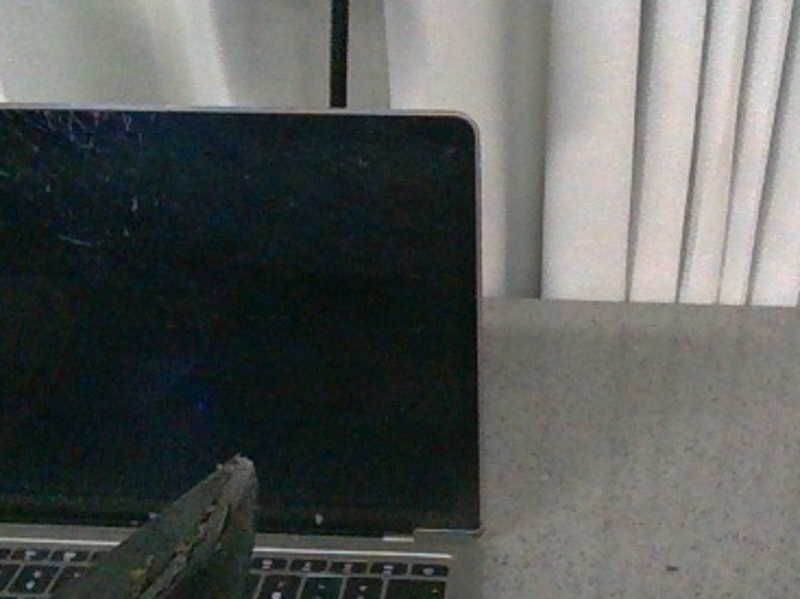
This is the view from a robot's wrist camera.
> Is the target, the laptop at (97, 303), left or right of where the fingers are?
Left.
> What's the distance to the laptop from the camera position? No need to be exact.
About 38 cm.
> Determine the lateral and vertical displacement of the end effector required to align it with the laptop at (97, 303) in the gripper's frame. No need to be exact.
20 cm to the left, then 12 cm down.
